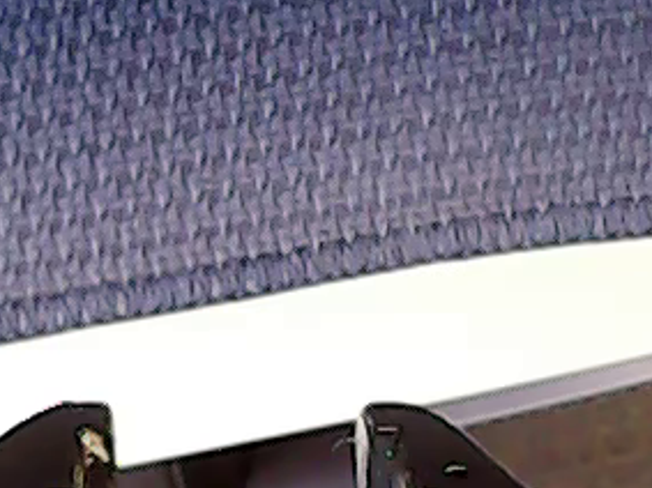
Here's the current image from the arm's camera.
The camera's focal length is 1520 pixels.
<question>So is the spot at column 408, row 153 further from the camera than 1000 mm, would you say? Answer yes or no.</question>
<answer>No.</answer>
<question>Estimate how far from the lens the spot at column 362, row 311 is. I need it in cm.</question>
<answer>About 44.9 cm.</answer>
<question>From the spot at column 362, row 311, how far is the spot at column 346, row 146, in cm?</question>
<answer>About 5.1 cm.</answer>
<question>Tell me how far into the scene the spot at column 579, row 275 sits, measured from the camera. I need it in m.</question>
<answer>About 0.451 m.</answer>
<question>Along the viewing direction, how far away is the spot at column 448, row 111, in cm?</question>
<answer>About 43.2 cm.</answer>
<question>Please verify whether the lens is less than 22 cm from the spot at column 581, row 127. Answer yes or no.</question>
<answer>No.</answer>
